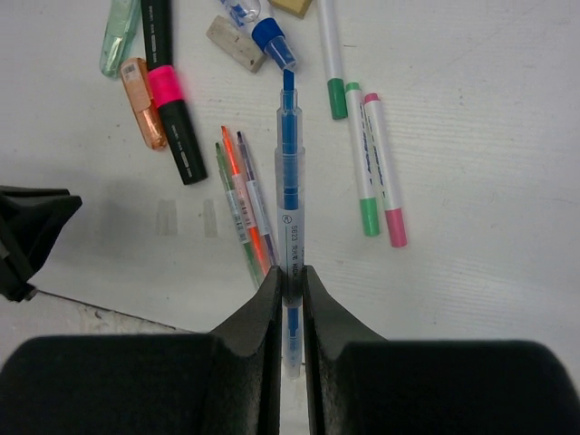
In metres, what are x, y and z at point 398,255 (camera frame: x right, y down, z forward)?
(0.082, 0.026, 0.289)

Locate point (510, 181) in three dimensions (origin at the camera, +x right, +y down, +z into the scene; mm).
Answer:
(160, -31, 264)

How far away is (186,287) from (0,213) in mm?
155

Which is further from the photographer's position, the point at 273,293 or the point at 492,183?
the point at 492,183

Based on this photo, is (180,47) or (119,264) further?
(119,264)

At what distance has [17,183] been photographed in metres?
0.382

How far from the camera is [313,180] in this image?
0.301 meters

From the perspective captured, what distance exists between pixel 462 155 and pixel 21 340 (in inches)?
19.14

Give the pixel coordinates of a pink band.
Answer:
[169, 98]

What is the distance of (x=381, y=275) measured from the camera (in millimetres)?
294

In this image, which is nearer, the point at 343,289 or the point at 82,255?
the point at 343,289

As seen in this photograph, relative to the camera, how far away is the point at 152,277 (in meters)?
0.349

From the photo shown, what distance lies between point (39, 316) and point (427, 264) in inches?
15.90

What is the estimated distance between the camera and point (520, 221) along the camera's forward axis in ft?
0.868

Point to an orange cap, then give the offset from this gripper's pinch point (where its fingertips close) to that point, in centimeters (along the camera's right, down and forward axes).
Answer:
(143, 112), offset (-13.9, -11.8, 17.3)

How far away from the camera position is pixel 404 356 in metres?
0.033

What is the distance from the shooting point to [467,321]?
0.280 meters

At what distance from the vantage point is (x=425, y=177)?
27.9 centimetres

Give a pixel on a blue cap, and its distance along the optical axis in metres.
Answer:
(273, 43), 0.276 metres

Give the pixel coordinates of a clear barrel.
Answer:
(290, 204)

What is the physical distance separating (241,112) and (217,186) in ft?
0.225
